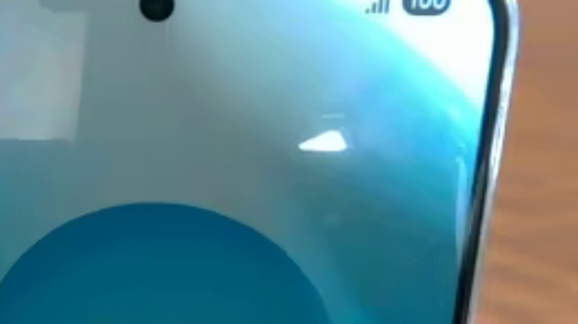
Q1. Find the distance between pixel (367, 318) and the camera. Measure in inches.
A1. 3 inches

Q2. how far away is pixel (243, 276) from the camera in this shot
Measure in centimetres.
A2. 8 centimetres

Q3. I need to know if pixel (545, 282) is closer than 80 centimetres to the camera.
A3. yes

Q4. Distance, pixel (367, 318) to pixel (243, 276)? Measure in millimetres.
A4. 15 millimetres

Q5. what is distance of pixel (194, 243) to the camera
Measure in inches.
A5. 3 inches

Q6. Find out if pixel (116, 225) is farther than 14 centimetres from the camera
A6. no

